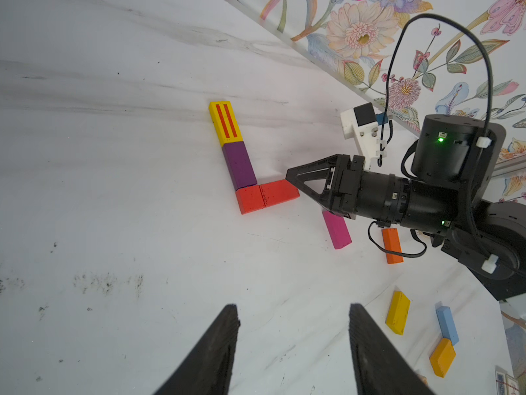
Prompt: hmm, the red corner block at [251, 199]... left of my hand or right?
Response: Left.

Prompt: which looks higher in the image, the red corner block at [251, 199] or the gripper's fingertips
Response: The red corner block at [251, 199].

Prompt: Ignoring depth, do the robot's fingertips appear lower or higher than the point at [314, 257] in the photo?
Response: Lower.

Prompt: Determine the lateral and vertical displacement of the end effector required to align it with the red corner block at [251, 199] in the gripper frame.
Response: Left: 0.056 m, down: 0.050 m.

